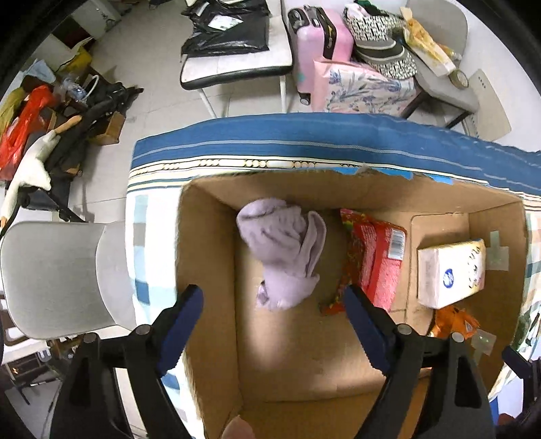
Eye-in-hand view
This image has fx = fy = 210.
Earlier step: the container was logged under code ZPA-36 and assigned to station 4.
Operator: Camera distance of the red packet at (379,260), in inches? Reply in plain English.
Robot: That's 6.7 inches.
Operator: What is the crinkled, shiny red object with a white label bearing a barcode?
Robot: It is a red packet.
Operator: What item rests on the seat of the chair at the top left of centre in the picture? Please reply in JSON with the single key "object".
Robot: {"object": "black plastic bag"}
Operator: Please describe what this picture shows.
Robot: The picture shows a dark gripper reaching over an open cardboard box that holds a crumpled lilac cloth and several packaged items, on a table with a patterned cloth, with chairs on a tiled floor beyond.
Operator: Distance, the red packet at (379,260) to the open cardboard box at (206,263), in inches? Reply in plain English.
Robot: Around 5.9 inches, point to point.
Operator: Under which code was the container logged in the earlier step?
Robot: The container was logged under code ZPA-36.
